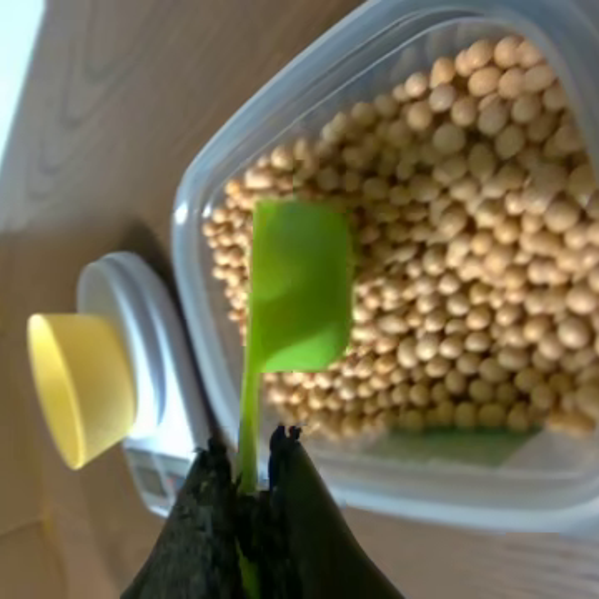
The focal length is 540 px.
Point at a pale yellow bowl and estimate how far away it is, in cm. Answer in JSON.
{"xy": [82, 371], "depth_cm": 36.2}
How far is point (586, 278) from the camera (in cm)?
11.2
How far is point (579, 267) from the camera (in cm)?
11.1
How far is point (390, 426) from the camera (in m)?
0.162
